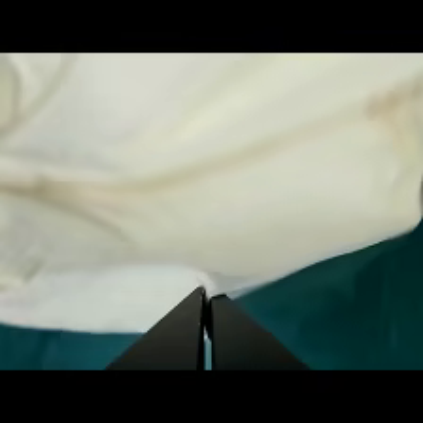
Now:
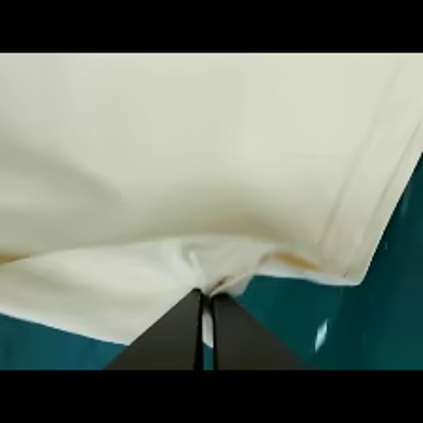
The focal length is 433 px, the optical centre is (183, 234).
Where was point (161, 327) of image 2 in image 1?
on the gripper
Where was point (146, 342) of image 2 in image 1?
on the gripper
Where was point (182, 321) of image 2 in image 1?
on the gripper
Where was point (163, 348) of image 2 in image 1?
on the gripper
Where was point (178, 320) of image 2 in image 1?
on the gripper
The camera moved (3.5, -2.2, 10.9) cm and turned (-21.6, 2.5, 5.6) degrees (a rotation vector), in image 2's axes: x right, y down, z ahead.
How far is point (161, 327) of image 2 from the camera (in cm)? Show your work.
Same point in image 1: it moves with the camera, so can't triangulate
Estimated depth ~ 12.9 cm
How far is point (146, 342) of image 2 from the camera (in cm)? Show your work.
Same point in image 1: it moves with the camera, so can't triangulate
Estimated depth ~ 11.8 cm
